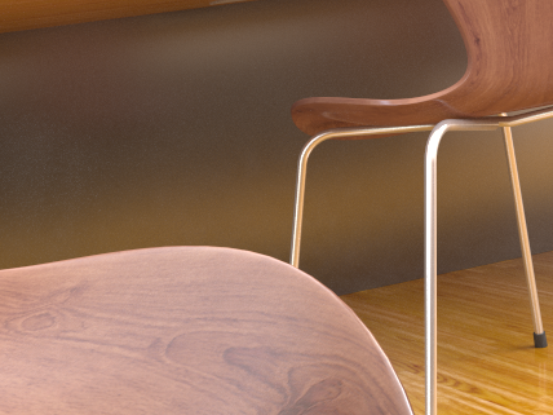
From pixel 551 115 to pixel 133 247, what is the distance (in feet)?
2.92

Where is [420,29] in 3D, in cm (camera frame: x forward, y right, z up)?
(222, 26, 33)

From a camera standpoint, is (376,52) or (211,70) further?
(376,52)

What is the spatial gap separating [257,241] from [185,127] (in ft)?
0.82

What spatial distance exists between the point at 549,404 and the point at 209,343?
1.22 m

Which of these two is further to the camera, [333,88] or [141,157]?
[333,88]

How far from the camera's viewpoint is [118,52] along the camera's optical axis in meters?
1.97

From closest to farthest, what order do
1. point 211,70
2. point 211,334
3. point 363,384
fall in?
point 363,384 < point 211,334 < point 211,70

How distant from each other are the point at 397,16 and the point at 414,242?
1.39ft

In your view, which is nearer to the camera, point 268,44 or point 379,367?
point 379,367

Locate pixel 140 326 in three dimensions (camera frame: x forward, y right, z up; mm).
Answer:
(311, -37, -32)

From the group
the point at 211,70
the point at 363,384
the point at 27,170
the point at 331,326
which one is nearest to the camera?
the point at 363,384

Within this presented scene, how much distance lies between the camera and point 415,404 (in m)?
1.48

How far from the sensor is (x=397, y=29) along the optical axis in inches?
86.6

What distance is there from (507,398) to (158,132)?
0.83 m

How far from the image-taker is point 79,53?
195 centimetres

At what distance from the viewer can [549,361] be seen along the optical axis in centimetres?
160

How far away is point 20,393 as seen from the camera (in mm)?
303

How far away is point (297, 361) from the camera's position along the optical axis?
9.1 inches

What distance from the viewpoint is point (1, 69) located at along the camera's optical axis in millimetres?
1891

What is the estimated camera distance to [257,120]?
2.09m

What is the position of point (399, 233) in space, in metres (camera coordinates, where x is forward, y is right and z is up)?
(2.23, 0.23, -0.05)

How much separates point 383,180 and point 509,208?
290mm
